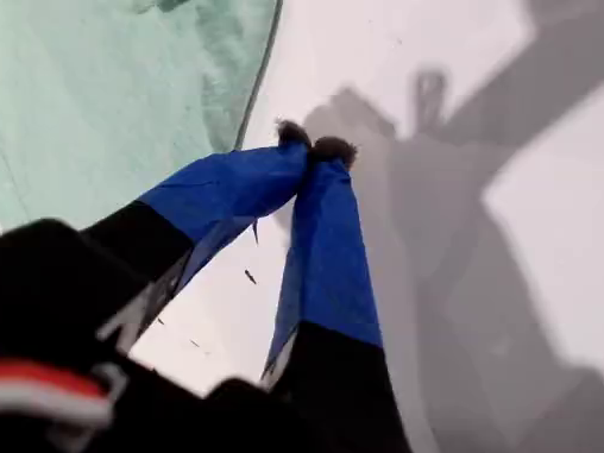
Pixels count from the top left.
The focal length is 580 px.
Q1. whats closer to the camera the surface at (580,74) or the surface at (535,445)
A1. The surface at (580,74).

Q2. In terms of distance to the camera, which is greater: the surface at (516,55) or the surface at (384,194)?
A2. The surface at (384,194) is more distant.

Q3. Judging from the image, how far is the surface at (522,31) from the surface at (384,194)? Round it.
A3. It's about 0.06 meters.

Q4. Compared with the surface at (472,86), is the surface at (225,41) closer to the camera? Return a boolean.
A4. False

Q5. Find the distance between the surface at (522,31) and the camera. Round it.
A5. 0.15 meters from the camera.

